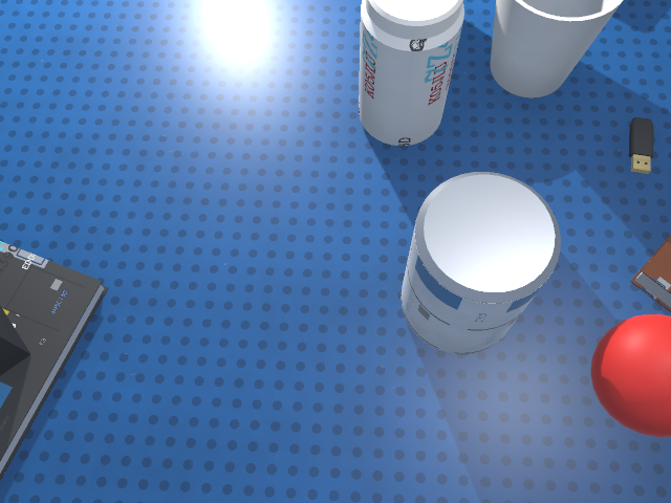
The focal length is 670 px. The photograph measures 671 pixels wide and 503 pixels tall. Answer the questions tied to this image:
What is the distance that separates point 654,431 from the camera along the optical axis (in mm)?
371

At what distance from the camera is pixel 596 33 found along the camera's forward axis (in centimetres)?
43.6

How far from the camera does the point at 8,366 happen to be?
1.352 ft

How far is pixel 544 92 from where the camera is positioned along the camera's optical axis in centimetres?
49.9

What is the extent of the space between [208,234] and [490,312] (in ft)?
0.692

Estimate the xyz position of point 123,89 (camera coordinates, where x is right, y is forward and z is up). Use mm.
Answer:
(-163, 515, 125)

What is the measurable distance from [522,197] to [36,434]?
322mm

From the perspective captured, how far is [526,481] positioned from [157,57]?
40.5cm

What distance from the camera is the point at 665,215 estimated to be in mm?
464

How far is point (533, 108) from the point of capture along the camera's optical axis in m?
0.500

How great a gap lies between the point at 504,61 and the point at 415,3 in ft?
0.417

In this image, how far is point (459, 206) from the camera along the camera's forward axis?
0.347 meters

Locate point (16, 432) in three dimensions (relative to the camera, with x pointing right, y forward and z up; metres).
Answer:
(-0.192, 0.402, -0.109)

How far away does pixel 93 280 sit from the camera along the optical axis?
17.28 inches
